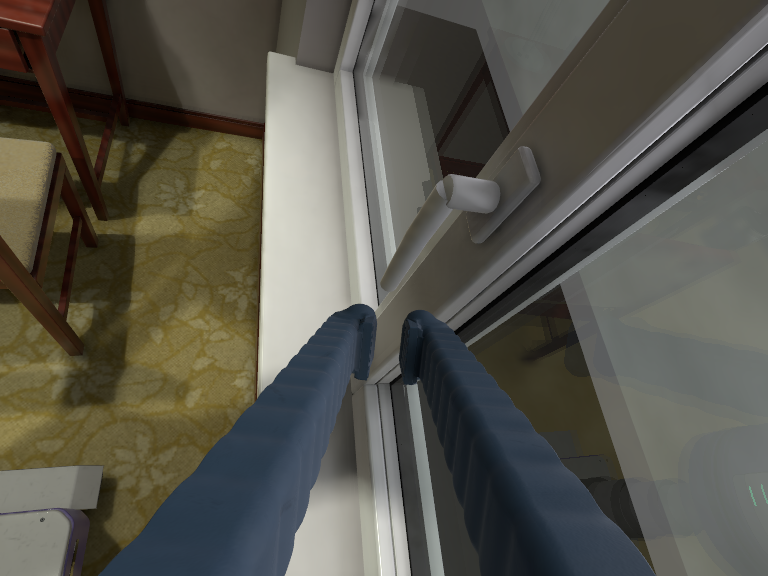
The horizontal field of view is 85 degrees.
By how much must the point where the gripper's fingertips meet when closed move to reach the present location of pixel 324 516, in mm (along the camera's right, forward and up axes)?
(-80, 248, -259)

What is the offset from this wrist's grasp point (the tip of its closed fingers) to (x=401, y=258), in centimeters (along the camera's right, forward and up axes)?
(1.0, 1.6, 6.1)

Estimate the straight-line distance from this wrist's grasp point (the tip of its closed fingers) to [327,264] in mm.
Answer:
445

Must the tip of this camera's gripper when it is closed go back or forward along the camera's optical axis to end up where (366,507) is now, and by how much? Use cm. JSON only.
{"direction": "forward", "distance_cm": 20.3}

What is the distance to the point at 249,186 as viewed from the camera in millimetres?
1816

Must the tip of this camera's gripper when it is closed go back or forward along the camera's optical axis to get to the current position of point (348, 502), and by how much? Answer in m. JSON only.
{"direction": "forward", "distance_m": 0.265}

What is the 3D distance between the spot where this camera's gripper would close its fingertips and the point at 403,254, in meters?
0.065

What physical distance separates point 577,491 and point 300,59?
102.3 centimetres

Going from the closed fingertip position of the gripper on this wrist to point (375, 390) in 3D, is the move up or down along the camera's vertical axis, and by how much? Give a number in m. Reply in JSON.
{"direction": "down", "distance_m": 0.094}

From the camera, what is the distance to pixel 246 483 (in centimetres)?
9.0

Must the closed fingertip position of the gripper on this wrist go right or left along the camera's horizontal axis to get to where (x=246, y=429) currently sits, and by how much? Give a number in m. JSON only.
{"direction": "left", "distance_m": 0.040}

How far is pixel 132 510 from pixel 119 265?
31.40 inches

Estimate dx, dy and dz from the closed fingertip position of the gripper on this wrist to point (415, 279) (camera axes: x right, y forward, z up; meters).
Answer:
(0.028, 0.107, 0.047)

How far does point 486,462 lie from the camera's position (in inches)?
4.58

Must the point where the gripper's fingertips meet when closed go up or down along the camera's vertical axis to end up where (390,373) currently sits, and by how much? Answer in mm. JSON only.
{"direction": "down", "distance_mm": 66}

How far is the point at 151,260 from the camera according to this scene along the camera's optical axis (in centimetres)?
152.7

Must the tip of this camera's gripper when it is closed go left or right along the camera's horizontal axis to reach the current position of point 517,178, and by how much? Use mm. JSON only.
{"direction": "right", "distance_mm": 77}

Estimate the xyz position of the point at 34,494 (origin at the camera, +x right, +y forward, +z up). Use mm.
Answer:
(-857, 1032, -506)

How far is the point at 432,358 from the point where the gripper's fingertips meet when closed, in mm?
81

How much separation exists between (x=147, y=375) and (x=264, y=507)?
1.484m
